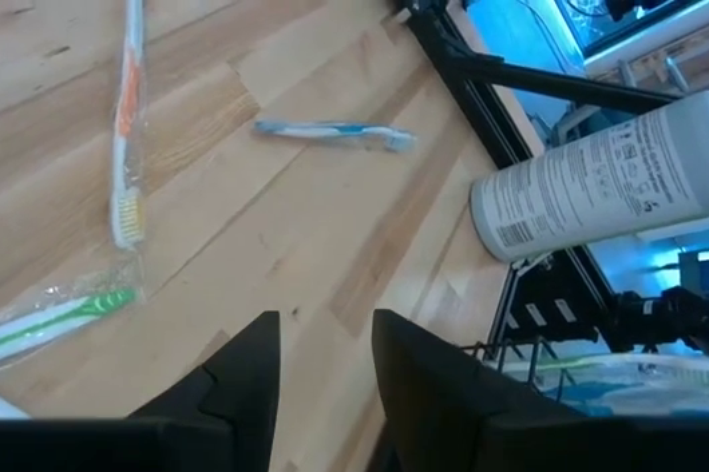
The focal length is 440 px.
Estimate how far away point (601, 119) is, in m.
1.902
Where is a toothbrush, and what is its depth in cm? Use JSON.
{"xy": [35, 329], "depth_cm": 19.7}
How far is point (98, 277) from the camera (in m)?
0.227
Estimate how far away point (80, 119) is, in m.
0.242
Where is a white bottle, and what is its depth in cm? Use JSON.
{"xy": [624, 182], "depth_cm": 37.9}
